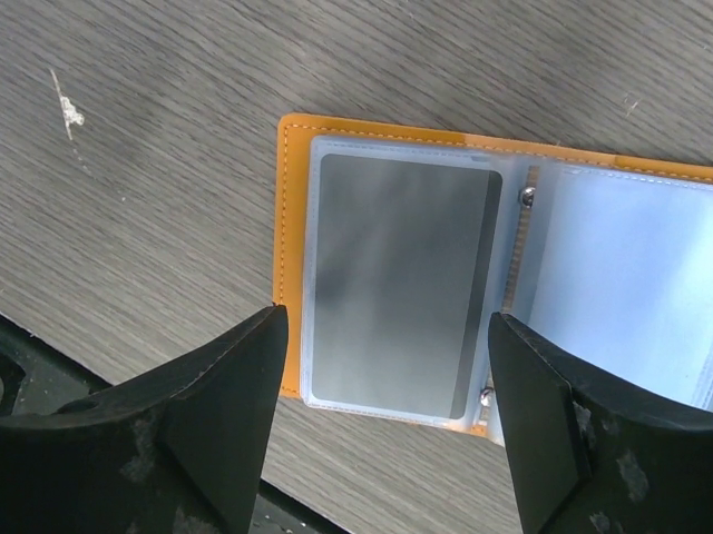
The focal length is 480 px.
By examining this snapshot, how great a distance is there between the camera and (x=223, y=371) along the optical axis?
0.100m

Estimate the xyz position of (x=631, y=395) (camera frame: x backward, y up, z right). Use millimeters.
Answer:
(-80, -22, 48)

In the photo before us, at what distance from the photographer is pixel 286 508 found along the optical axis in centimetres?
21.2

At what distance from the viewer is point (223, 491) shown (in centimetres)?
10.1

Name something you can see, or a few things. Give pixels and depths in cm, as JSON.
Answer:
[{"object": "orange card holder", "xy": [291, 200], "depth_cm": 16.4}, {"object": "grey card", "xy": [397, 289], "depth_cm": 15.4}]

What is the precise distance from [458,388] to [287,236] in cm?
7.8

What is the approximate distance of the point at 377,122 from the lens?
149 mm

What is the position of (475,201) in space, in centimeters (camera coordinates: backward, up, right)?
(-14.0, 1.9, 3.5)

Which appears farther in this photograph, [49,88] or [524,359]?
[49,88]

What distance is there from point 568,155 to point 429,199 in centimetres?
4.2

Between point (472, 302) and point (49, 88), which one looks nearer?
point (472, 302)

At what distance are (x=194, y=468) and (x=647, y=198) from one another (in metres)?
0.127

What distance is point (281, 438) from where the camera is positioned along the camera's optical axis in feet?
0.656

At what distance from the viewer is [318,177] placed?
14.9 cm

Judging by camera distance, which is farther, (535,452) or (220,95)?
(220,95)

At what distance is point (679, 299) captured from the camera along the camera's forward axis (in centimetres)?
13.1

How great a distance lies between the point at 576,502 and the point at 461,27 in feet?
0.406

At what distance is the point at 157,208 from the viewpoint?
181 mm
